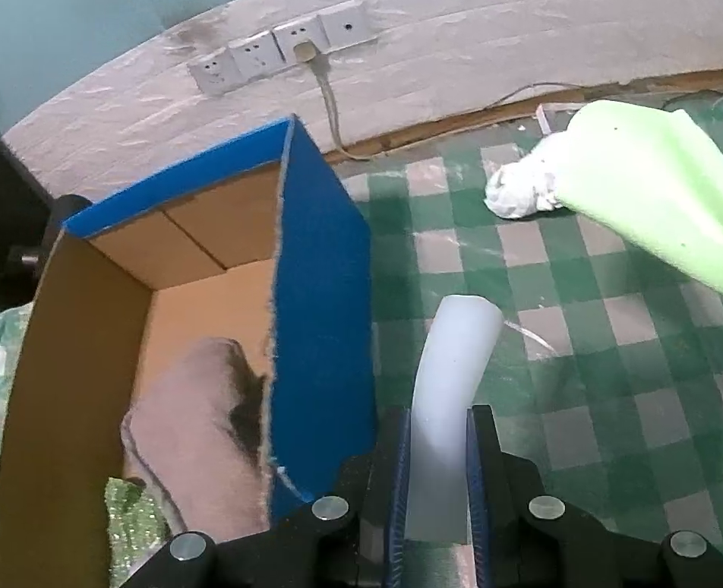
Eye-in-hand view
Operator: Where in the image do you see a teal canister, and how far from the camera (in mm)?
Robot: This photo doesn't show any teal canister.
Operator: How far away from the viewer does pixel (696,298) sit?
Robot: 257 millimeters.
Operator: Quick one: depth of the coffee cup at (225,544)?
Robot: I can't see the coffee cup here.
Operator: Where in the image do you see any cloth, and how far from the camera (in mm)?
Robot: (679,197), 121 millimeters
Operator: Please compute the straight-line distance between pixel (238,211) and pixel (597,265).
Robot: 247 millimeters.
